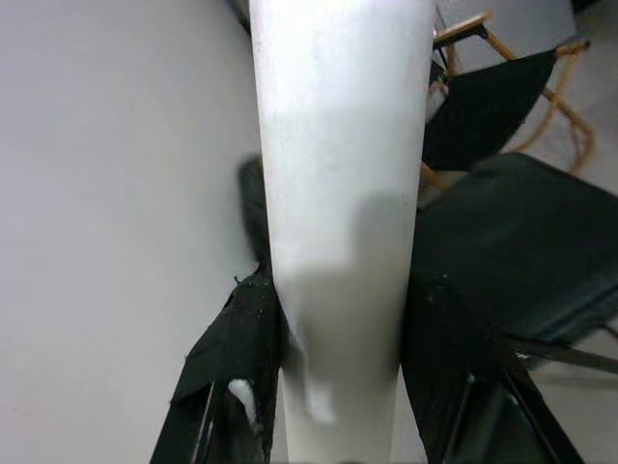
Input: What is the Euclidean distance between the surface at column 350, row 423 and the leg located at column 338, row 193?
Output: roughly 0.055 m
Input: How far is the surface at column 164, row 246 to the surface at column 343, row 240?
Output: roughly 0.347 m
Input: whether the surface at column 343, row 240 is farther from the viewer than the surface at column 164, row 246
Reply YES or NO.
Output: NO
Input: distance from camera to the leg located at column 338, row 193?
Output: roughly 0.070 m
Input: What's the depth to the surface at column 132, row 309?
Output: roughly 0.309 m
